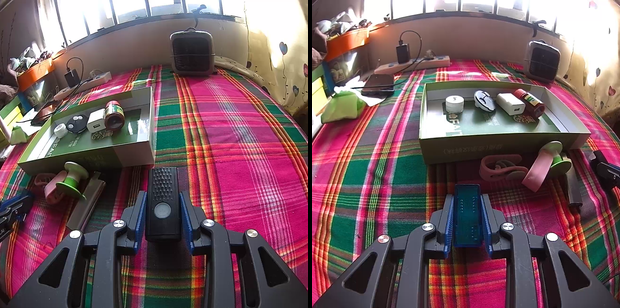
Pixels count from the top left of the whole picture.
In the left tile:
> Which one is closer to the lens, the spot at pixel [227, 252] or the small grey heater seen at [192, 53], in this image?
The spot at pixel [227, 252]
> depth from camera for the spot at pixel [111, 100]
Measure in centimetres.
25.1 centimetres
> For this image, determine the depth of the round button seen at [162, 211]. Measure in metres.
0.100 metres
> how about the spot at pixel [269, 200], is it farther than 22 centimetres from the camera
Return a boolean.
False
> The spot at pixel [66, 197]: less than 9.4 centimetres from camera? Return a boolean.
False
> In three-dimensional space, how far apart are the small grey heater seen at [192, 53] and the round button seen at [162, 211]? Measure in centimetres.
36.9 centimetres
